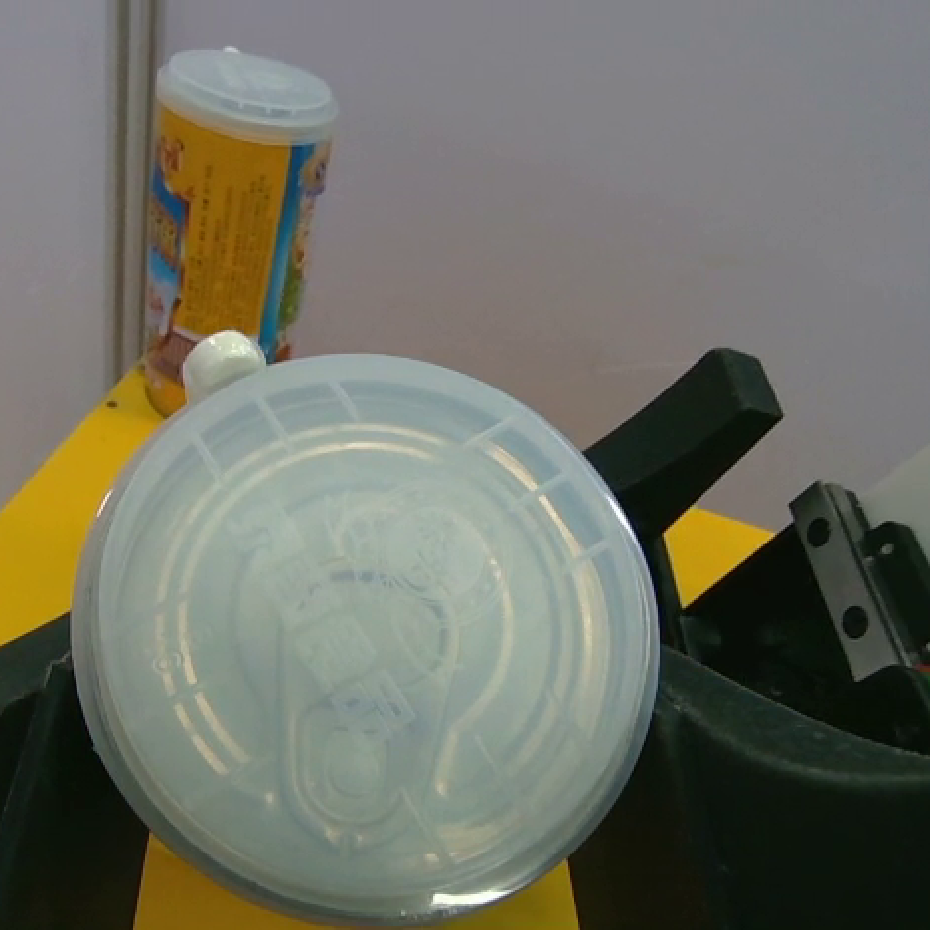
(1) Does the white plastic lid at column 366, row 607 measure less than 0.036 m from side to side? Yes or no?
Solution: no
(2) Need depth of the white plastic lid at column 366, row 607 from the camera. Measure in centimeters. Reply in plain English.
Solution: Along the camera's viewing axis, the white plastic lid at column 366, row 607 is 8.5 cm out.
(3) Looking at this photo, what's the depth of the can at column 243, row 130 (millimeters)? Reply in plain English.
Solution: Looking through the camera, the can at column 243, row 130 is about 266 mm away.
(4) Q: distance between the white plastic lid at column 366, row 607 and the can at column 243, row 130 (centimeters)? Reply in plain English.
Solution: The distance of the white plastic lid at column 366, row 607 from the can at column 243, row 130 is about 23.0 cm.
